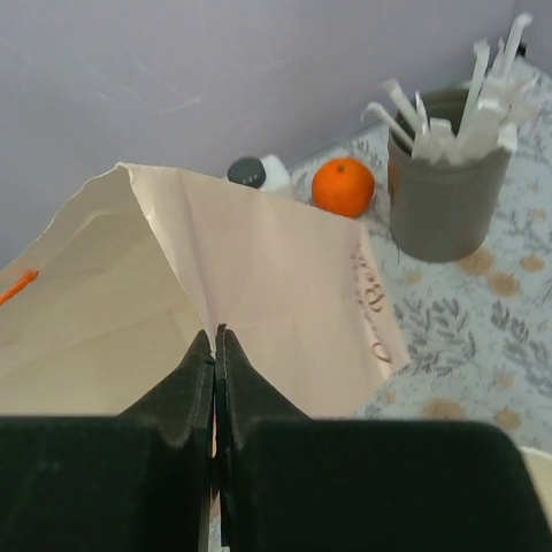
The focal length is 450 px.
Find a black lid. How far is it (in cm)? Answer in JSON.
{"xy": [247, 171], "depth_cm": 42.6}
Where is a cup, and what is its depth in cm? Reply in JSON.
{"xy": [442, 201], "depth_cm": 42.7}
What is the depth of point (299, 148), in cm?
68.3
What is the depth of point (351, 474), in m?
0.031
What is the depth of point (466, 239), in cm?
47.7
